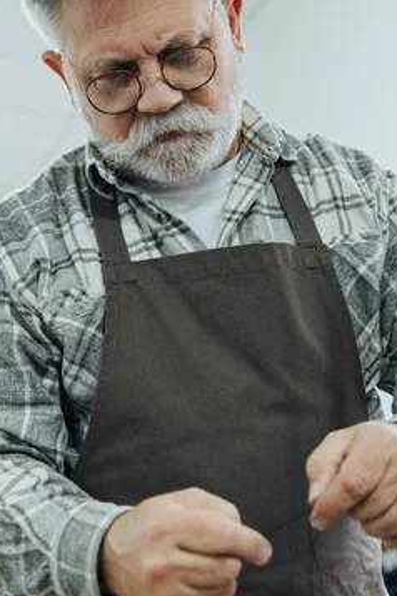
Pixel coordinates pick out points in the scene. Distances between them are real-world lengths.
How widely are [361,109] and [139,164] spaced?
2.23m

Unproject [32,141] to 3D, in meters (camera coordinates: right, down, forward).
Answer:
(-0.91, -0.86, 5.68)

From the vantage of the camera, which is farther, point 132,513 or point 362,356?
point 362,356

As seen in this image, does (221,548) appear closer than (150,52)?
Yes

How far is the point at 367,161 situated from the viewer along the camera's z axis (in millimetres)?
1320

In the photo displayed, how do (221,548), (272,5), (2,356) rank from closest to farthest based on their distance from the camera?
(221,548) < (2,356) < (272,5)

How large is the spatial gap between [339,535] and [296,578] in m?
0.08

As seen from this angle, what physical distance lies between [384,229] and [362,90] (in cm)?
219

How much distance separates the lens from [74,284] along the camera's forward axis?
3.85 ft

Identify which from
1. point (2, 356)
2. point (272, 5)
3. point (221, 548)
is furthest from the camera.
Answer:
point (272, 5)

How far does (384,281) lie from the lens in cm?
123

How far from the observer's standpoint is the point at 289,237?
49.1 inches

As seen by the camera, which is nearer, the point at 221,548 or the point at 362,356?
the point at 221,548

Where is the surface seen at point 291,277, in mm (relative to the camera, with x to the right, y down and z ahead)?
(109, -23, 1187)

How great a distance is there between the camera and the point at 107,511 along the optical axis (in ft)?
2.90

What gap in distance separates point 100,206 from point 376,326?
0.37 metres

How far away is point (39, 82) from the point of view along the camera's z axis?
16.1ft

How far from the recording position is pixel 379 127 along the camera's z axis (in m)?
3.23

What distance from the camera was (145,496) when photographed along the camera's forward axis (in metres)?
1.10

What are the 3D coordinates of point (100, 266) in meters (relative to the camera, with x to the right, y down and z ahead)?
(-0.11, -0.04, 1.19)

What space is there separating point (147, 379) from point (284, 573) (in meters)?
0.26

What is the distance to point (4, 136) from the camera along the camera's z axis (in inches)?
219

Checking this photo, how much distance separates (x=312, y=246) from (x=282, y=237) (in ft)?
0.15
